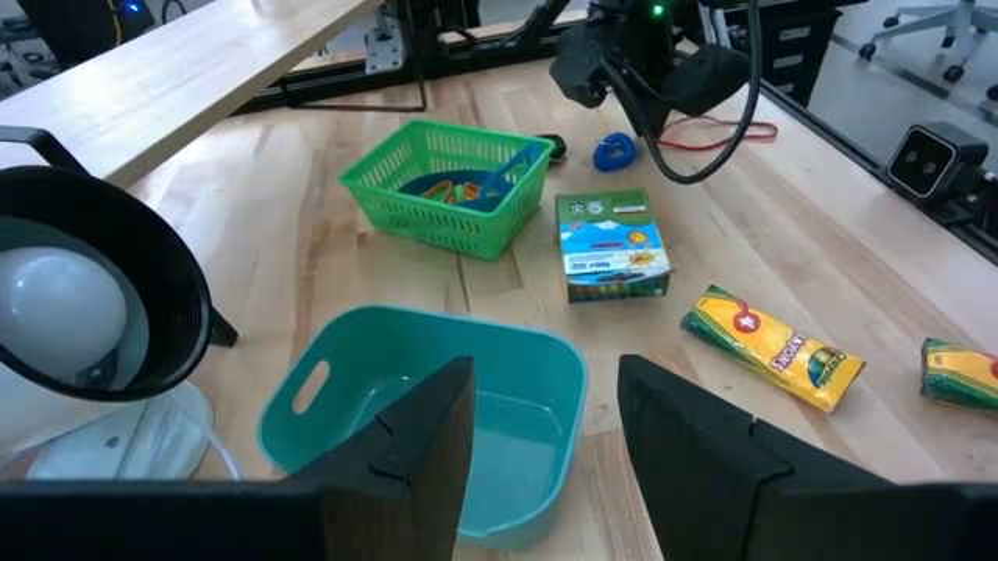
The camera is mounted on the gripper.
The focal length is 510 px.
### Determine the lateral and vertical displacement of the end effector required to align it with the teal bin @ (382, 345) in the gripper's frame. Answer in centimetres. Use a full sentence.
The alignment correction needed for the teal bin @ (382, 345) in the end effector's frame is 8.4 centimeters left and 8.4 centimeters down.

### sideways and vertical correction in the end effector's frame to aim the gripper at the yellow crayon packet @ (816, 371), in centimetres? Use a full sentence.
Aligning the claw with the yellow crayon packet @ (816, 371) in the gripper's own frame takes 16.4 centimeters right and 8.5 centimeters down.

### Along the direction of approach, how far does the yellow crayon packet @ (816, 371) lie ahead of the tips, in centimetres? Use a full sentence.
The yellow crayon packet @ (816, 371) lies ahead of the gripper tips, along the gripper axis, by 15.0 centimeters.

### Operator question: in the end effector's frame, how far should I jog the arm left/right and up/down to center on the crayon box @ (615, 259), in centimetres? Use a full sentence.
The alignment correction needed for the crayon box @ (615, 259) in gripper coordinates is 6.7 centimeters right and 4.8 centimeters down.

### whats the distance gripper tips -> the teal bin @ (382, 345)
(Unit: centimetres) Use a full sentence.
The teal bin @ (382, 345) sits 21.6 centimeters from the gripper's fingertips.

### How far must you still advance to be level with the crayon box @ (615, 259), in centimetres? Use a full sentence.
The approach depth from the fingertips to the crayon box is about 24.0 centimeters.

